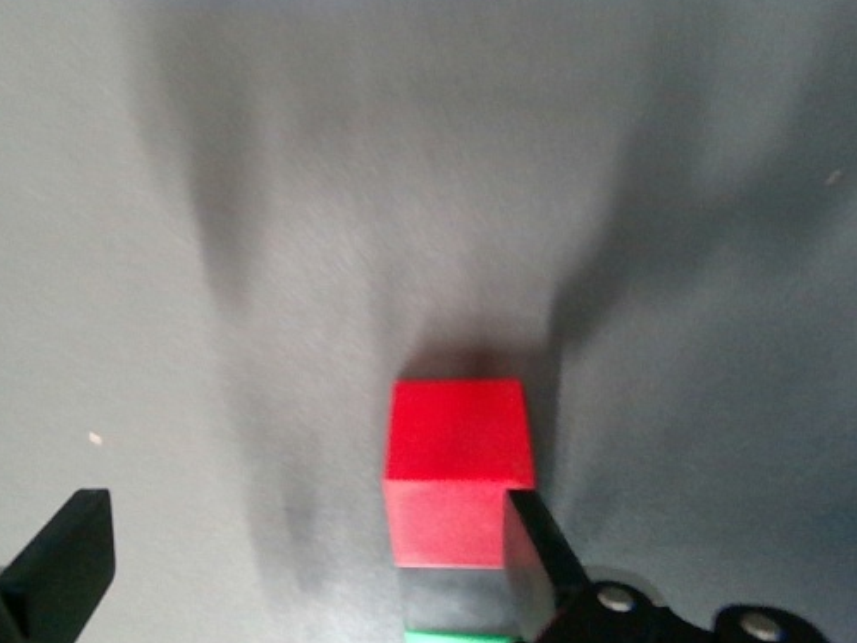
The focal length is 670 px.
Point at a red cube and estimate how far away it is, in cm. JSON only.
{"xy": [458, 440], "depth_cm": 15.7}
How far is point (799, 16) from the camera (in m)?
0.118
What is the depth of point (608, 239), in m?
0.148
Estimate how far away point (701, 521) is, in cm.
18.7
